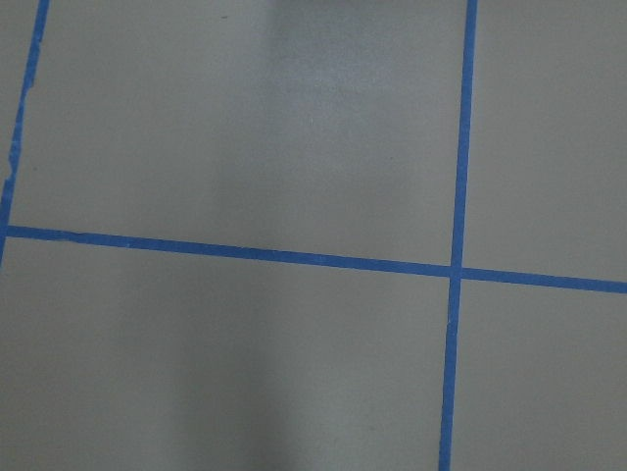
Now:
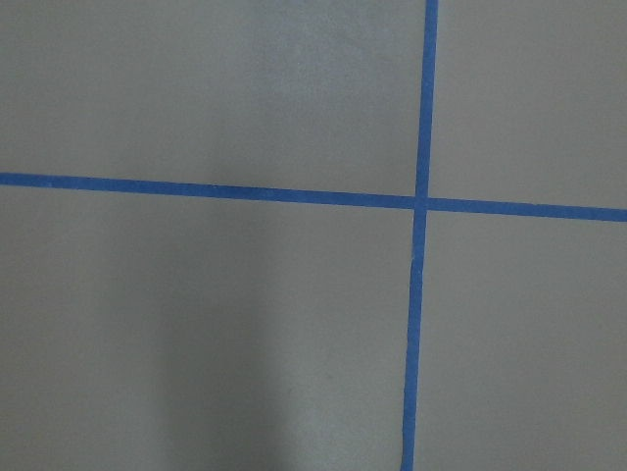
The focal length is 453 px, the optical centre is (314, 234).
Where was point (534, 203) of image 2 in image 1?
[555, 275]
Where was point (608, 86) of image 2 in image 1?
[617, 175]
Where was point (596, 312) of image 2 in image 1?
[610, 375]
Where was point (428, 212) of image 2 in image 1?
[462, 280]
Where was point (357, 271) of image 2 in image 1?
[398, 331]
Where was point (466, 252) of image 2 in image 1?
[496, 317]
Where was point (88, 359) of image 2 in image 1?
[150, 406]
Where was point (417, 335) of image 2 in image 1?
[452, 391]
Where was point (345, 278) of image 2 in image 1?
[387, 337]
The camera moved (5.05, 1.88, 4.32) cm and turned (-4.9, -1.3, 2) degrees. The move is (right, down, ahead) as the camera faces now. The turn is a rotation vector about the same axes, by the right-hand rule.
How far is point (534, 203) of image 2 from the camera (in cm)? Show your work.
Same point in image 1: (555, 275)
Lens distortion: small
Corrected for the turn = (555, 275) rotated by (4.9, 1.3, -2) degrees = (568, 228)
Parallax in x = 568 - 534 = 34 px
Pixels from centre = 568 - 314 = 254 px
Depth = (focal length * move right - pixels from centre * move ahead) / parallax = (453 * 5.05 - 254 * 4.32) / 34 = (2287.65 - 1097.28) / 34 = 1190.37 / 34 = 35.0 cm
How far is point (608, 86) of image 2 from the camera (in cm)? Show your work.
Same point in image 1: (617, 175)
Lens distortion: small
Corrected for the turn = (617, 175) rotated by (4.9, 1.3, -2) degrees = (634, 123)
Parallax in y = 123 - 86 = 37 px
Pixels from centre = 123 - 234 = -111 px
Depth = (focal length * move down - pixels from centre * move ahead) / parallax = (453 * 1.88 - (-111) * 4.32) / 37 = (851.64 - (-479.52)) / 37 = 1331.16 / 37 = 36.0 cm
